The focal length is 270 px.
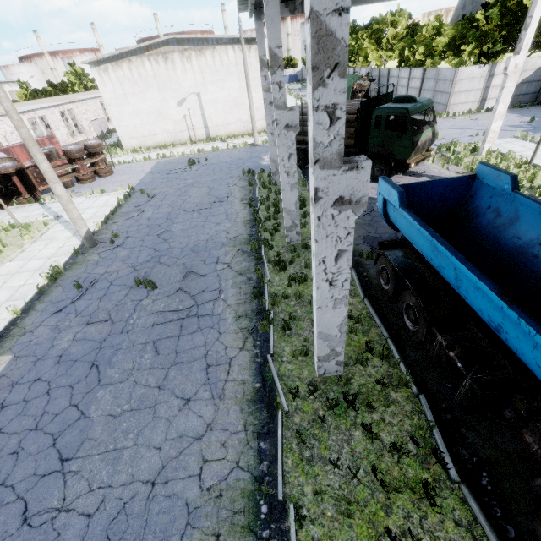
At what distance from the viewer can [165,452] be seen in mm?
5520

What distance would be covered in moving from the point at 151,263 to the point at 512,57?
20346mm

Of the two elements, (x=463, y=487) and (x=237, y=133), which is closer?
(x=463, y=487)

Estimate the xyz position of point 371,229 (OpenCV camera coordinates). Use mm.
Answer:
(4254, -1726, 11391)

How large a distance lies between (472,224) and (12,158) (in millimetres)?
26647

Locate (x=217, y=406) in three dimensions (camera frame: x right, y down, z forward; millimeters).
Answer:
(-1203, 3090, 6160)

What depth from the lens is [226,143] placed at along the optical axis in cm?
2559

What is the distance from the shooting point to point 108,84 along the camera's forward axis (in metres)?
26.4

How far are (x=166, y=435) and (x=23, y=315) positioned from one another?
7.74 meters

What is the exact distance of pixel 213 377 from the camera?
6.75 m

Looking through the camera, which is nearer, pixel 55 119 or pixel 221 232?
pixel 221 232

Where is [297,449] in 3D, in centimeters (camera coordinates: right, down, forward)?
(54, 350, 529)

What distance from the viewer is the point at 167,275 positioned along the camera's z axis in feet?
33.9

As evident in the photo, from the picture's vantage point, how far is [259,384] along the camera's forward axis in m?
6.46

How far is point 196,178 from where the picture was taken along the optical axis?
19.7 metres

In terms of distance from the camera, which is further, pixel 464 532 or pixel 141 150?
pixel 141 150

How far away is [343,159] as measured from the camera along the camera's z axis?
3.66 meters

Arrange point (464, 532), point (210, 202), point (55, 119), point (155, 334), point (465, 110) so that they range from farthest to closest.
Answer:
point (55, 119) > point (465, 110) > point (210, 202) > point (155, 334) > point (464, 532)

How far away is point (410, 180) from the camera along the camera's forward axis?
14781 mm

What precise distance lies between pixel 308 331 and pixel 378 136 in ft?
37.8

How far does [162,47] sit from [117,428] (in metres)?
31.4

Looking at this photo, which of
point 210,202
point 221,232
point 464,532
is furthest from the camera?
point 210,202

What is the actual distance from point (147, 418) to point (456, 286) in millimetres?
7078
